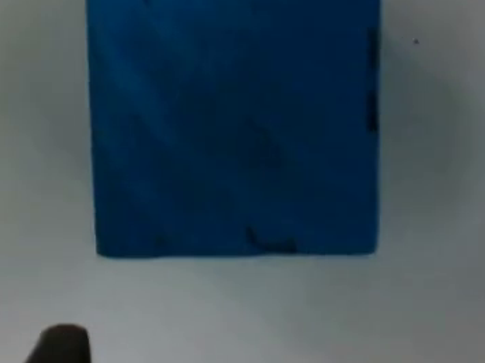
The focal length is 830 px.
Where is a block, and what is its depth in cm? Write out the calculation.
Location: (234, 108)
Edges: (90, 111), (378, 108)
Apparent size = √((378 - 90)² + (111 - 108)²) = 288 px
Real size ≈ 5.0 cm
Distance = focal length × real size / apparent size = 830 × 5.0 / 288 = 14.4 cm
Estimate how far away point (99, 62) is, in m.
0.146
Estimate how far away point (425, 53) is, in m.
0.191
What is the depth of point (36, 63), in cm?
19.2
